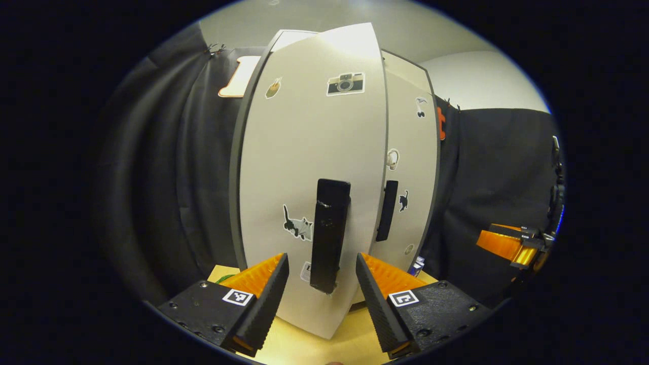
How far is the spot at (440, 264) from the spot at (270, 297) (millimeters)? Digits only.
1266

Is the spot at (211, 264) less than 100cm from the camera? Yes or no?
Yes.

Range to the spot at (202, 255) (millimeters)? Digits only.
543

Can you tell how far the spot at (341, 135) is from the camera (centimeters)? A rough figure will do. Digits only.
18

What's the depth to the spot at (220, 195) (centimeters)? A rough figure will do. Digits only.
59

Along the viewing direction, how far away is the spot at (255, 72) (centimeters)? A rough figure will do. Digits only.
26

